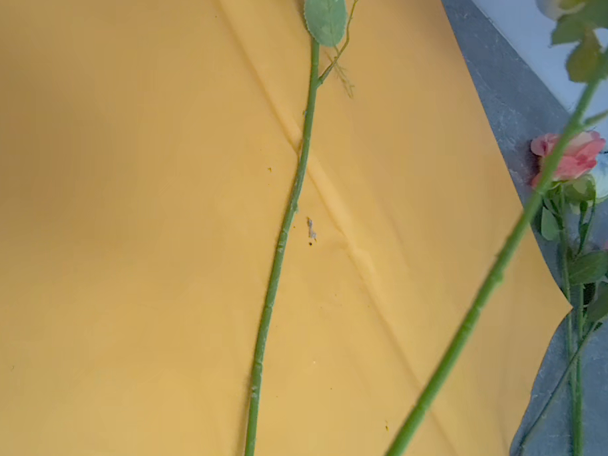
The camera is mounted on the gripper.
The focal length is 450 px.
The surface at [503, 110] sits 58.3 cm from the camera.
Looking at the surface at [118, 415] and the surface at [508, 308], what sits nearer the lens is the surface at [118, 415].
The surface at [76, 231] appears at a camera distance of 21.5 cm.
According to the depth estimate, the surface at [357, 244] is 36.8 cm from the camera.
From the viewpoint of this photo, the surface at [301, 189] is 33.4 cm away.
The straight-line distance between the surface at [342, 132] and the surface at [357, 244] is 8.4 cm.
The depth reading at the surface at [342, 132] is 37.4 cm.
